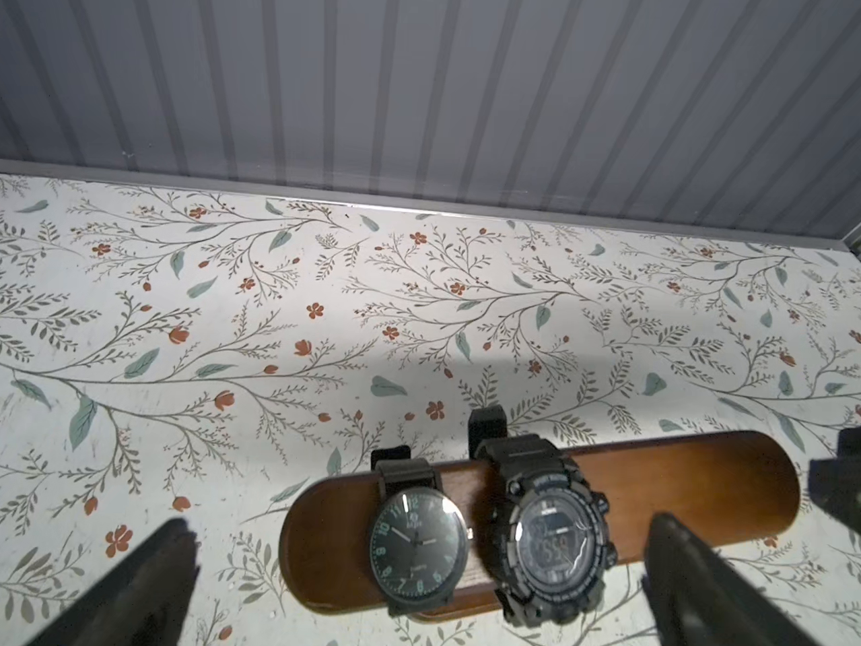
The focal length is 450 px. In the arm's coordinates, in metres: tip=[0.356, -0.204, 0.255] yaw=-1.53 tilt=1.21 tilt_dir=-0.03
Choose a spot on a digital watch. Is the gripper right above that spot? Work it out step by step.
Digital watch: pixel (556, 544)
Spot straight below the gripper: (366, 614)
Gap right in the picture ≈ 0.069 m
Gap up in the picture ≈ 0.019 m
Picture right, in the arm's axes = (cos(yaw), sin(yaw)) = (cos(-1.53), sin(-1.53)) = (0.041, -0.999)
Picture up, in the arm's axes = (-sin(yaw), cos(yaw)) = (0.999, 0.041)
Move = gap right · picture right + gap up · picture up = 0.069 · (0.041, -0.999) + 0.019 · (0.999, 0.041) = (0.022, -0.068) m
New position = tip + move = (0.356, -0.204) + (0.022, -0.068) = (0.378, -0.272) m
Length of the move = √(0.022² + (-0.068)²) = 0.071 m
Lined up (within 0.02 m)? 0.071 ≥ 0.02, so no
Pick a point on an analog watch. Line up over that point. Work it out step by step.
Analog watch: pixel (418, 544)
Spot straight below the gripper: (366, 614)
Gap right in the picture ≈ 0.017 m
Gap up in the picture ≈ 0.018 m
Picture right, in the arm's axes = (cos(yaw), sin(yaw)) = (cos(-1.53), sin(-1.53)) = (0.041, -0.999)
Picture up, in the arm's axes = (-sin(yaw), cos(yaw)) = (0.999, 0.041)
Move = gap right · picture right + gap up · picture up = 0.017 · (0.041, -0.999) + 0.018 · (0.999, 0.041) = (0.019, -0.016) m
New position = tip + move = (0.356, -0.204) + (0.019, -0.016) = (0.375, -0.220) m
Length of the move = √(0.019² + (-0.016)²) = 0.025 m
Lined up to begin with (within 0.02 m)? 0.025 ≥ 0.02, so no
